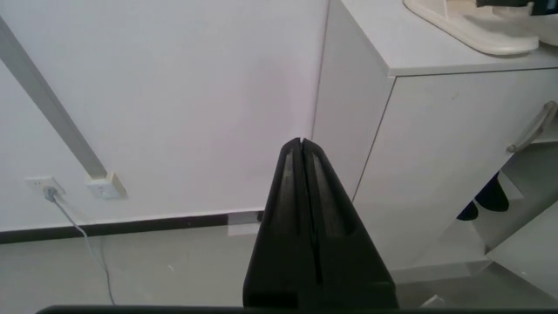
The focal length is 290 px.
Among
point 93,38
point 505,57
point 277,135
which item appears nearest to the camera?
point 505,57

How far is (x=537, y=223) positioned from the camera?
564 mm

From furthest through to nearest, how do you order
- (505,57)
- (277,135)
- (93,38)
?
(277,135) → (93,38) → (505,57)

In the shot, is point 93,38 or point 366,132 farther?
point 93,38

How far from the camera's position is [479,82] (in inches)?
11.04

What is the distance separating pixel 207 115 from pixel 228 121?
4.4 cm

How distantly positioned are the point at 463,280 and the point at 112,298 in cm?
95.5

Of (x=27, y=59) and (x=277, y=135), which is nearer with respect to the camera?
(x=27, y=59)

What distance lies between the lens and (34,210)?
0.709 metres

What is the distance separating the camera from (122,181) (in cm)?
67.3

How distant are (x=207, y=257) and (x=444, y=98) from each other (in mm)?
708

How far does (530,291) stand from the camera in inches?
30.99

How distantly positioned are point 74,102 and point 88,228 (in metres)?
0.432

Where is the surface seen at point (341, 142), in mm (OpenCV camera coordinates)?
(99, -29, 429)

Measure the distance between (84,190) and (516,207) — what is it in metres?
0.978

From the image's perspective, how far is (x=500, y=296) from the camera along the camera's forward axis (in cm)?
77.7

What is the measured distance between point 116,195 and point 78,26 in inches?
15.54

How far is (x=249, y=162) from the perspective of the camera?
67.7 cm

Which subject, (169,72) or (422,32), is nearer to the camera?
(422,32)

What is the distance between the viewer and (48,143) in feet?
1.858

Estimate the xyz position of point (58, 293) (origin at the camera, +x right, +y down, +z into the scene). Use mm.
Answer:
(-557, 339, 726)

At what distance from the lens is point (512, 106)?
1.029 feet

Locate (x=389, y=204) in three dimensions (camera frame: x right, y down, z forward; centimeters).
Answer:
(17.5, 6.6, 43.6)
